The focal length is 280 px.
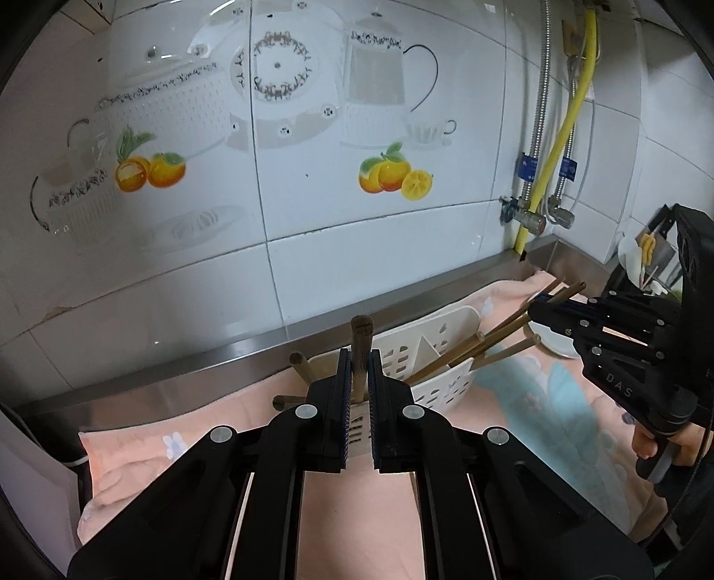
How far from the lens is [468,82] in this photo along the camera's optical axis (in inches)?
9.65

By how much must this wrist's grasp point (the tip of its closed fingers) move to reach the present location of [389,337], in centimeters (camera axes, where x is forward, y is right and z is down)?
(14.1, 3.0, 1.4)

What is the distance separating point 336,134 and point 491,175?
25.0cm

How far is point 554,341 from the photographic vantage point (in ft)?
1.368

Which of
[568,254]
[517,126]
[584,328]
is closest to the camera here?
[584,328]

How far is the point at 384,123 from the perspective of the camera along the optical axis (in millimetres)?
237

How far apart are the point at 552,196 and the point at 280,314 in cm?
52.4

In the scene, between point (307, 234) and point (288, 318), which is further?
point (288, 318)

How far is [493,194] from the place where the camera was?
0.373 m

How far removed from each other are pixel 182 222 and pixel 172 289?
69 millimetres

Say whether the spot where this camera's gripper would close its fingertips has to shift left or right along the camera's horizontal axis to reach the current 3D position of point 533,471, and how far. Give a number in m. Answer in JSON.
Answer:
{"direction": "right", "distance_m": 0.041}

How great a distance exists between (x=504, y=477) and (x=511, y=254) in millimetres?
507

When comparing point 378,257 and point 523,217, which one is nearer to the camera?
point 378,257

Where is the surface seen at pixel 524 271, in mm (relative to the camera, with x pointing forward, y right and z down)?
(505, 347, -37)

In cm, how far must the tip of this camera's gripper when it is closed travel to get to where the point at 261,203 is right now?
17.1

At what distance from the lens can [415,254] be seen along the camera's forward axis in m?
0.359

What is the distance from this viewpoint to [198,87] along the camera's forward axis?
0.142 m

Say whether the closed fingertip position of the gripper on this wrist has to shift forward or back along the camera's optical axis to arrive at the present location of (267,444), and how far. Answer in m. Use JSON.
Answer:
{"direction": "back", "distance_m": 0.073}

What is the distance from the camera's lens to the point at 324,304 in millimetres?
329

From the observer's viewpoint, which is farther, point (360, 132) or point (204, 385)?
point (204, 385)

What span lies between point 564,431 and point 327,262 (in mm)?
417

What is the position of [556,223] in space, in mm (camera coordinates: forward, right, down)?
(431, 389, -129)

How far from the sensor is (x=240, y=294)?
26.6 centimetres

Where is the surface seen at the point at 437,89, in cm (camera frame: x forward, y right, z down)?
(23.6, 8.5, -21.9)

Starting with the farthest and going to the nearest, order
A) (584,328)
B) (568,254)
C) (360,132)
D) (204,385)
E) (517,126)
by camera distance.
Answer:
(568,254) → (517,126) → (204,385) → (360,132) → (584,328)

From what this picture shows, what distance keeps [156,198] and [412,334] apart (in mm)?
279

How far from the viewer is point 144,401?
231 mm
